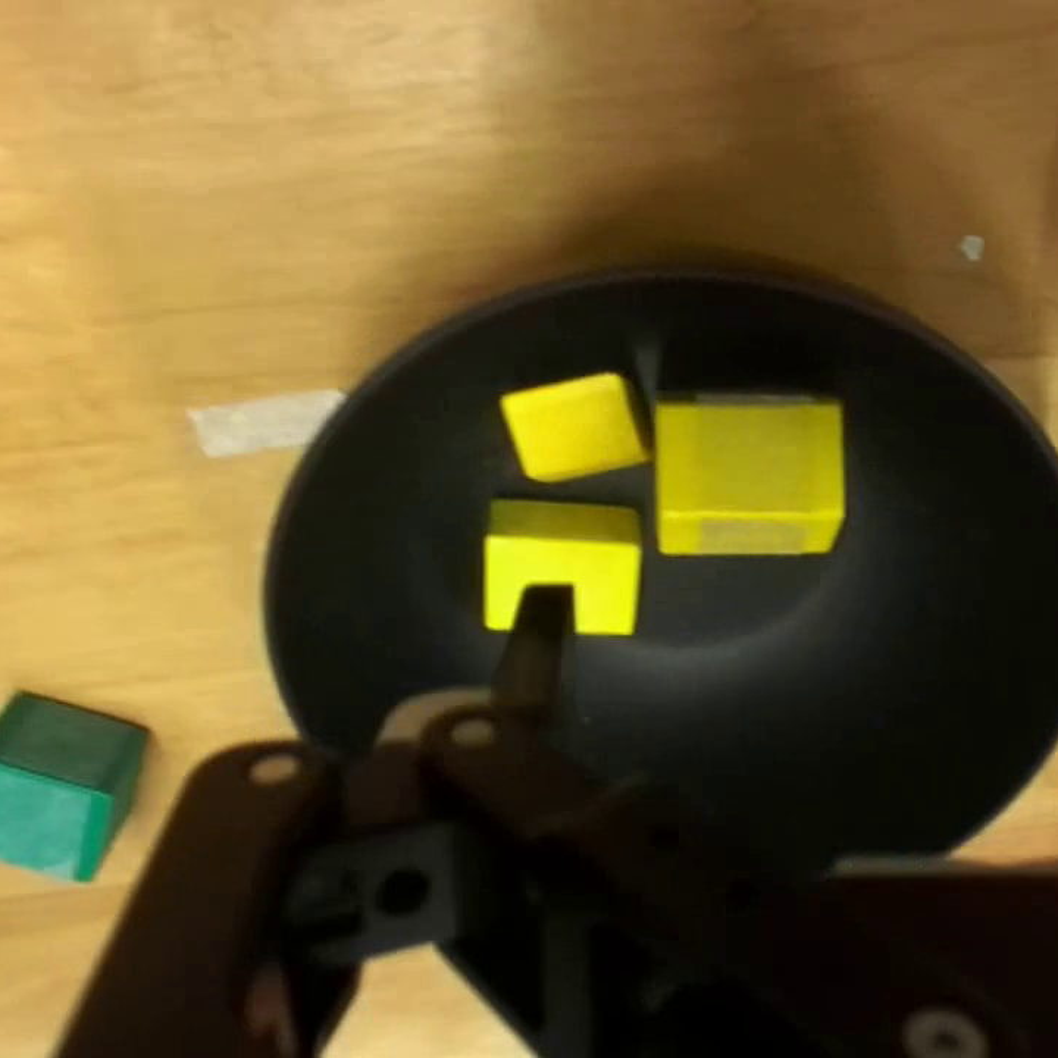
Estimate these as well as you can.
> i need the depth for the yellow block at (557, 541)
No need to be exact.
Roughly 26 centimeters.
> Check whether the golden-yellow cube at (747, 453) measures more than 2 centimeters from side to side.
Yep.
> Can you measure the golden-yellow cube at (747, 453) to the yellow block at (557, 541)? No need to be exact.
Estimated: 5 centimeters.
